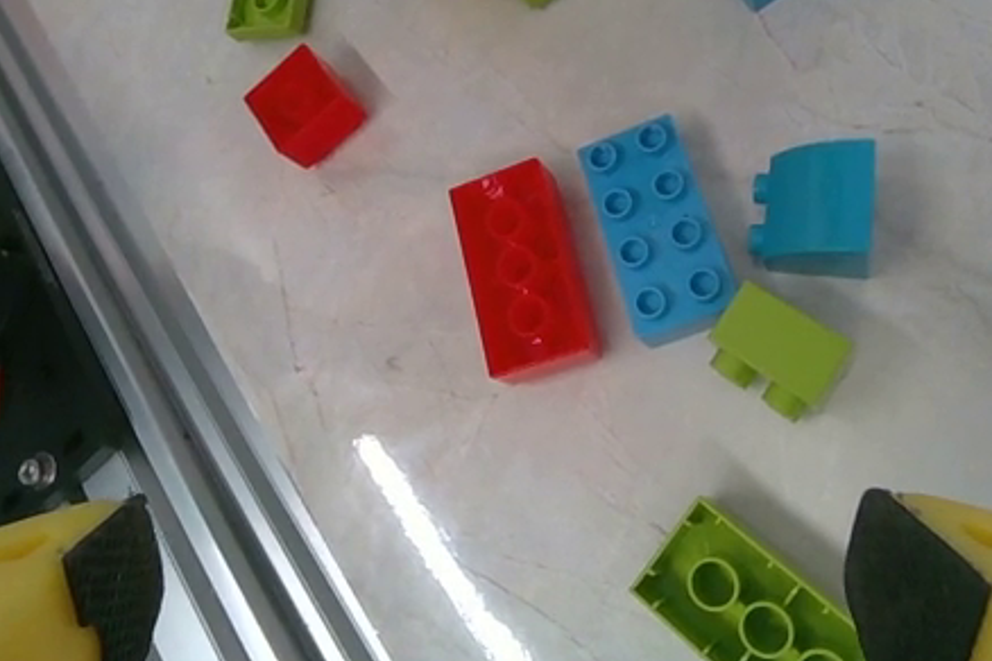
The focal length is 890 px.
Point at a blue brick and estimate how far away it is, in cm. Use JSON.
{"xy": [657, 229], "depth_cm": 26.4}
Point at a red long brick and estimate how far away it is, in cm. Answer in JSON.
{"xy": [526, 270], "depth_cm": 27.5}
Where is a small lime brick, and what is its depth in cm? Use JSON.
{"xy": [782, 349], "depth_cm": 22.9}
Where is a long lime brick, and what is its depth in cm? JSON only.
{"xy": [764, 632], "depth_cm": 22.3}
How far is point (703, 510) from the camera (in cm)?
23.7
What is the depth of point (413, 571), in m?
0.280
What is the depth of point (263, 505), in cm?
30.7
